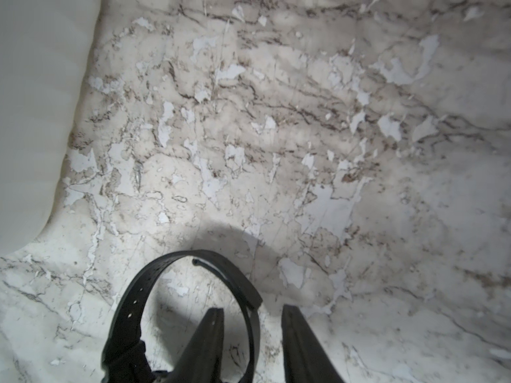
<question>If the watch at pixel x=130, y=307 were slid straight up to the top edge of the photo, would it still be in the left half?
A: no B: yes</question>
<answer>B: yes</answer>
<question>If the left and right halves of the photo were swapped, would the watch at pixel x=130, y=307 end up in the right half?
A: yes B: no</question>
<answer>A: yes</answer>
